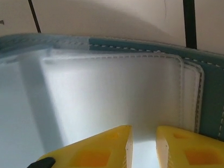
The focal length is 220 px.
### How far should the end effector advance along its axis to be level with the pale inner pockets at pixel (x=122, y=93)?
Approximately 0.7 cm.

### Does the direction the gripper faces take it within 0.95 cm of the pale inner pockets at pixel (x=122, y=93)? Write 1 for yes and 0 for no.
0

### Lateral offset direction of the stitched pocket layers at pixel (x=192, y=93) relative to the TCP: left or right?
Easy: right.

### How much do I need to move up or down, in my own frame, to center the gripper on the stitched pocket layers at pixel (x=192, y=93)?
2.6 cm up in the wrist view.

